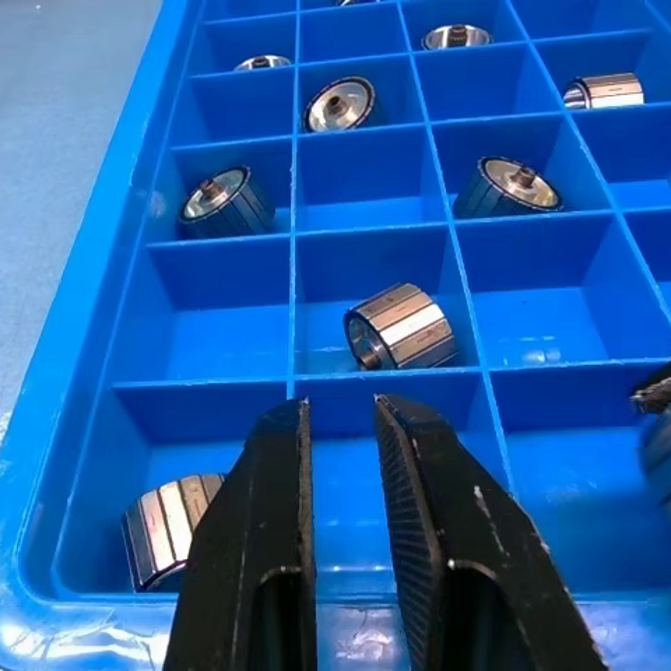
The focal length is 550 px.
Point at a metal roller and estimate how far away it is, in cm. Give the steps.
Pixel: (396, 329)
Edges: (355, 355), (442, 312)
Size in the image = sqrt((442 - 355)^2 + (355 - 312)^2) = 97 px
Real size: about 3.2 cm
Distance from the camera = focal length * real size / size in the image = 550 * 3.2 / 97 = 18.1 cm
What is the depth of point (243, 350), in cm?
19.7
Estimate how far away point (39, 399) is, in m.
0.127
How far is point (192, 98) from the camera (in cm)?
24.0
